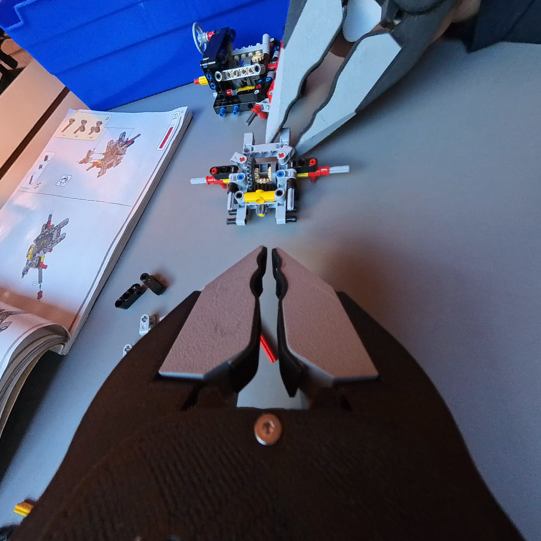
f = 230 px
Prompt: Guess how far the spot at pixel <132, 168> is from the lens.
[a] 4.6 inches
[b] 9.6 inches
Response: b

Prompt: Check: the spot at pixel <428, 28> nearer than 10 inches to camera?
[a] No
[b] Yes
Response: b

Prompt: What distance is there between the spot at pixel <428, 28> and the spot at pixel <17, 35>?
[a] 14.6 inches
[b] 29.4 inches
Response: a

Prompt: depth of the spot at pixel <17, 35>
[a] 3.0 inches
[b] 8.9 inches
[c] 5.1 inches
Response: b

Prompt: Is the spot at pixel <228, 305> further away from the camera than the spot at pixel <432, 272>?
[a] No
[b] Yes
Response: a

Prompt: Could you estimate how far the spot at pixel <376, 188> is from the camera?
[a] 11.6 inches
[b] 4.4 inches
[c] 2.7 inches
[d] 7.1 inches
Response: d

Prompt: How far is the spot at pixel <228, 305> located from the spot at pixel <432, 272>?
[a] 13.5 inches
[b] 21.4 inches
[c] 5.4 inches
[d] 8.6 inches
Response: c

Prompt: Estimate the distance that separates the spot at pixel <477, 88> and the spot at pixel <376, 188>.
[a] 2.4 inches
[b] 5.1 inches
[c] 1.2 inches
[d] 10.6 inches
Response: b

